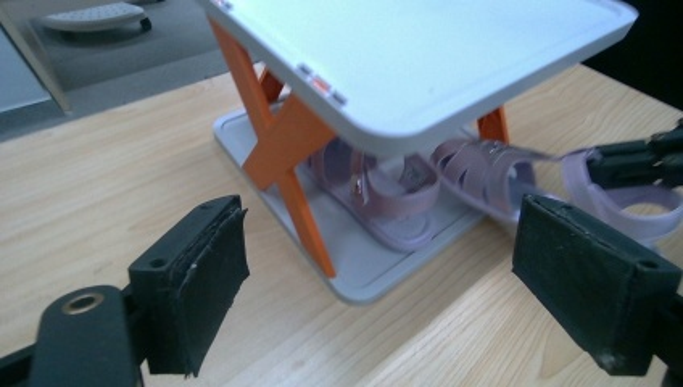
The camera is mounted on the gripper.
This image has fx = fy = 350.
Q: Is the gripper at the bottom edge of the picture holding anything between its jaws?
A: No, nothing
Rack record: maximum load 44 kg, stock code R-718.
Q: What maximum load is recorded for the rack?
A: 44 kg
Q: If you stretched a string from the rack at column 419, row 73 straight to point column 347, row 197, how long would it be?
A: The distance from the rack at column 419, row 73 to point column 347, row 197 is 0.158 m.
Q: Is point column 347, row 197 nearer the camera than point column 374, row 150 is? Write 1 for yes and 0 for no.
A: 0
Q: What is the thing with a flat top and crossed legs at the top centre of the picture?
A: It is a small two-tier rack with white shelves and orange legs.
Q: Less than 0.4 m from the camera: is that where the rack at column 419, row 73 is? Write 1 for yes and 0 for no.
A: 1
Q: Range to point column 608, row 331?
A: The depth of point column 608, row 331 is 0.068 m.
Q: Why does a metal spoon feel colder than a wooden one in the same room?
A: Metal conducts heat away from your hand faster than wood does.
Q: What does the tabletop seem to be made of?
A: Light-coloured wood
